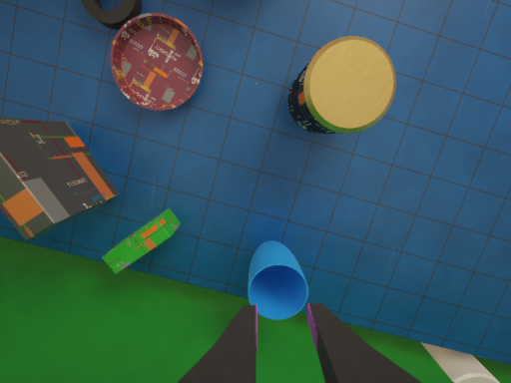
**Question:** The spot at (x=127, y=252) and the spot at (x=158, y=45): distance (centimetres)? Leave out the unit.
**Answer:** 22.4

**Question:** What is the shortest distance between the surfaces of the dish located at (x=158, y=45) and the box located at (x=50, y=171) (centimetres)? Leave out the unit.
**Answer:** 7.6

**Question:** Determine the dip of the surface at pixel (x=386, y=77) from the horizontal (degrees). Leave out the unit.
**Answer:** 0

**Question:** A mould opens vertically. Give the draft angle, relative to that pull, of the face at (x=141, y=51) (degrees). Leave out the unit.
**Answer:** 90

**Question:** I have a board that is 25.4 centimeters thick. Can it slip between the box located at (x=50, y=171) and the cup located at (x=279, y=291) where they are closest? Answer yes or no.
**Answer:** no

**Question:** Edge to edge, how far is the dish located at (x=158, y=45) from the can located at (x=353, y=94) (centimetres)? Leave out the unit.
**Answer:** 9.5

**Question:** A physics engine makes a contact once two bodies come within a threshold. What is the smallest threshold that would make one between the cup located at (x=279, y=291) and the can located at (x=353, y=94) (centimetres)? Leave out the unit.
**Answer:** 12.7

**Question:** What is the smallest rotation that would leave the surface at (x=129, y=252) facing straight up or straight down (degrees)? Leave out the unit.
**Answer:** 0

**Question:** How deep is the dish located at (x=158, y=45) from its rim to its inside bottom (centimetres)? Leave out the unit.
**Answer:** 1.5

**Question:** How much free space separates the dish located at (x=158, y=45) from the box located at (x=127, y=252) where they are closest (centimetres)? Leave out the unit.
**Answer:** 11.2

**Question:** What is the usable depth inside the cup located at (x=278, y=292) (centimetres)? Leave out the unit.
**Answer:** 8.6

